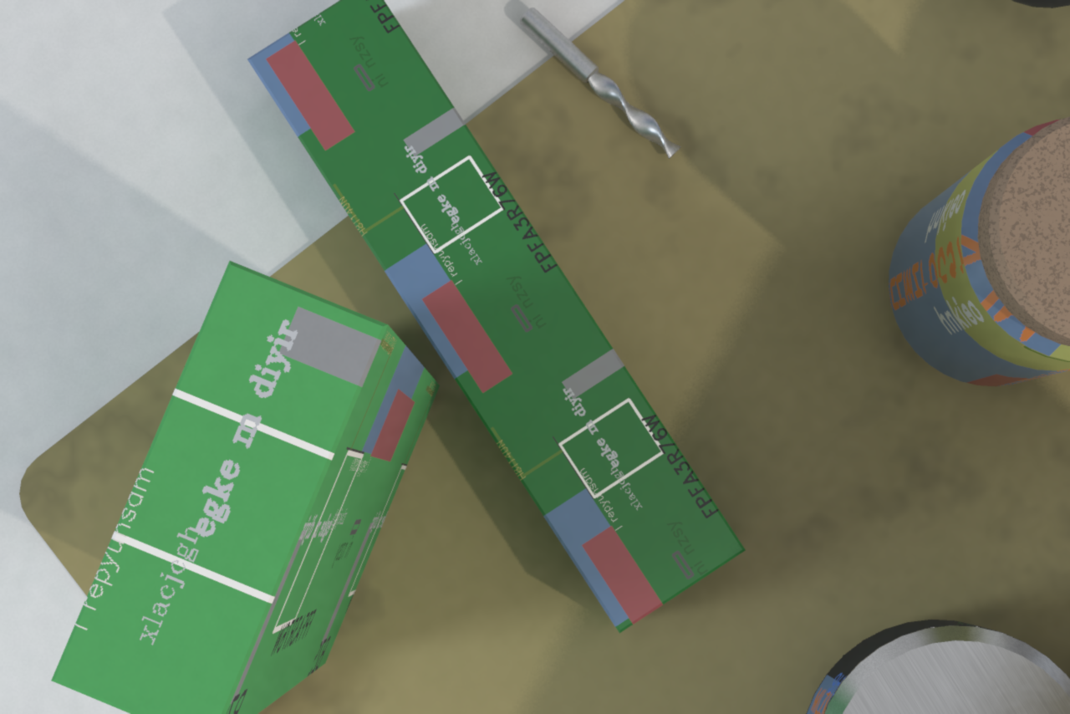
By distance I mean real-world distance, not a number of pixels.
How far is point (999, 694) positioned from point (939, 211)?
14.0 cm

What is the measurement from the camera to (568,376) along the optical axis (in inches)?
19.88

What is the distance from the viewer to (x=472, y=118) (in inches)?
21.69

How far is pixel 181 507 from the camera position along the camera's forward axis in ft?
1.157

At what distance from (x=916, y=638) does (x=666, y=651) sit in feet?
0.255

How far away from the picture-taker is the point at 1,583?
539 mm

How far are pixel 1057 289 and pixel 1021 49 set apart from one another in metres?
0.152

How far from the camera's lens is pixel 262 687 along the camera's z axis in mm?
393

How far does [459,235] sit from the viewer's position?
1.668 ft

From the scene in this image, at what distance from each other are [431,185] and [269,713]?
0.170m

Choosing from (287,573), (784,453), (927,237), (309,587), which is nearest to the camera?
(287,573)

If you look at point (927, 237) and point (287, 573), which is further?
point (927, 237)

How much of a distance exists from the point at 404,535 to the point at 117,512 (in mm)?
90

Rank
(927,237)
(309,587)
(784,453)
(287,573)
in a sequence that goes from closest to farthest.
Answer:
(287,573), (309,587), (927,237), (784,453)

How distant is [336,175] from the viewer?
51.0 centimetres

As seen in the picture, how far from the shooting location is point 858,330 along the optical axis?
543 millimetres

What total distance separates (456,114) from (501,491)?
117 millimetres

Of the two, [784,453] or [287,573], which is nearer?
[287,573]

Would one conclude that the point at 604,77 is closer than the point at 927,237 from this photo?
No

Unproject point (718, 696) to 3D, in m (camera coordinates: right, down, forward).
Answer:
(0.057, 0.105, 0.534)

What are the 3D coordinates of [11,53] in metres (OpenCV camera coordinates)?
(-0.167, -0.097, 0.553)

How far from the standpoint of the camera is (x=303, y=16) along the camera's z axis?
0.554m

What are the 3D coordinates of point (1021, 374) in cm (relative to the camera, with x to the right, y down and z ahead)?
(13.8, 0.5, 49.1)
